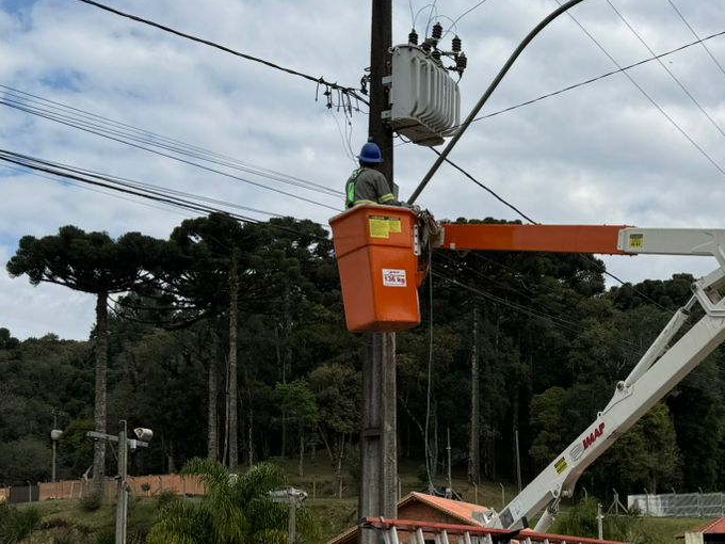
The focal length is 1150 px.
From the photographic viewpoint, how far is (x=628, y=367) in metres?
68.7

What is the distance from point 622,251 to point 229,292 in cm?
6002

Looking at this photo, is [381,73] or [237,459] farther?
[237,459]

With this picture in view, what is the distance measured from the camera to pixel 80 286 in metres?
67.7

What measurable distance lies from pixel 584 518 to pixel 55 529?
1847 inches

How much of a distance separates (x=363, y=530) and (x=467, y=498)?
66.5 m

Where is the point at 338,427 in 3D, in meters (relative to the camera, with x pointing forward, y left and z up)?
(75.60, 1.51, -10.14)

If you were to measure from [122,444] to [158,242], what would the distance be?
170 ft

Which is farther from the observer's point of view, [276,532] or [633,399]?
[276,532]

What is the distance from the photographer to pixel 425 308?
75.2 m

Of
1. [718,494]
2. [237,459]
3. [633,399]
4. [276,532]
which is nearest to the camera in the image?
[633,399]

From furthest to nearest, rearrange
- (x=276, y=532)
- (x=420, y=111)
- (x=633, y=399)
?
(x=276, y=532) → (x=420, y=111) → (x=633, y=399)

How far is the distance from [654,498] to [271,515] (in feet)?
136

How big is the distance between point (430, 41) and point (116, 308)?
6242 centimetres

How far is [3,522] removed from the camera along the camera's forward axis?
75.4 meters

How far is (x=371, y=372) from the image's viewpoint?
1128 cm

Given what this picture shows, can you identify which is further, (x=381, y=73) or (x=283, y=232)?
(x=283, y=232)

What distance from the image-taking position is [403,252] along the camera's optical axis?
9.85m

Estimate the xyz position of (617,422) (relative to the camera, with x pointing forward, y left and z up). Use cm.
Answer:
(1038, -235, -139)

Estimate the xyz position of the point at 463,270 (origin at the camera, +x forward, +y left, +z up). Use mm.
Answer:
(61806, -5408, 69)

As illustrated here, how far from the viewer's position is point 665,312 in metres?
72.7

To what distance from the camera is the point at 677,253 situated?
10891 millimetres

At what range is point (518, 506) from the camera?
1087 cm
